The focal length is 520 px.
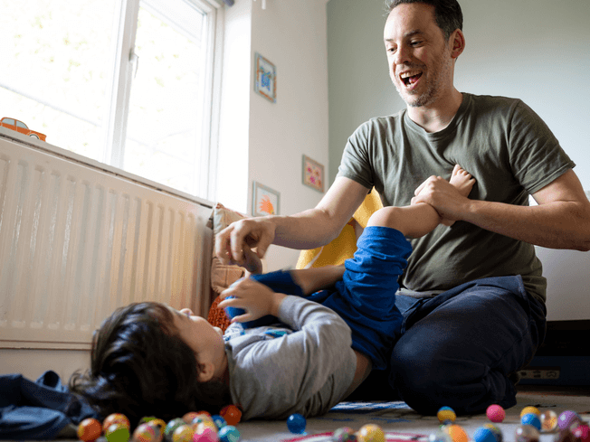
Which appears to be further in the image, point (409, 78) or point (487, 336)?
point (409, 78)

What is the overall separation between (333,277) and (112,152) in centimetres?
163

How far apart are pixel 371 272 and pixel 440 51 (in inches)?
27.6

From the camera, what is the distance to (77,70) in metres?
2.37

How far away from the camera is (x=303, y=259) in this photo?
2367mm

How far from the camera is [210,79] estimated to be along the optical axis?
3.16m

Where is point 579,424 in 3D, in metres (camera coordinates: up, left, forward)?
(-0.24, -0.34, 0.63)

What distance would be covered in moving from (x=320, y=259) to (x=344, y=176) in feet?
2.76

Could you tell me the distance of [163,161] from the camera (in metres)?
2.77

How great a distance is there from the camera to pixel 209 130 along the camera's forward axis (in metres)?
3.12

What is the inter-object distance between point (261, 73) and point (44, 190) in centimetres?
177

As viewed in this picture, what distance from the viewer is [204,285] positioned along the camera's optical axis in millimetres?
2394

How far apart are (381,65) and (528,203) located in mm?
2420

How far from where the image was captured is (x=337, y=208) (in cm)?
146

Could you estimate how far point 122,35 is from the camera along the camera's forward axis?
8.39ft

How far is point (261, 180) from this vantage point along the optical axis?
304 centimetres

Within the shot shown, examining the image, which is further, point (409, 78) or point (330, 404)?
point (409, 78)

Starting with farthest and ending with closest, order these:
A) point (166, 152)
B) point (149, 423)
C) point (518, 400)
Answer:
point (166, 152) > point (518, 400) > point (149, 423)

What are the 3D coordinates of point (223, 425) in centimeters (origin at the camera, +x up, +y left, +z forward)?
(-29, 10, 74)

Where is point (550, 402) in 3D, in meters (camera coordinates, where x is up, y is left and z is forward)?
(-0.48, -0.68, 1.41)

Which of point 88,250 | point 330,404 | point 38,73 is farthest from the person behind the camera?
point 38,73

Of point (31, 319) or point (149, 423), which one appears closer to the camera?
point (149, 423)

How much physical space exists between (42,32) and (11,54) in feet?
0.70
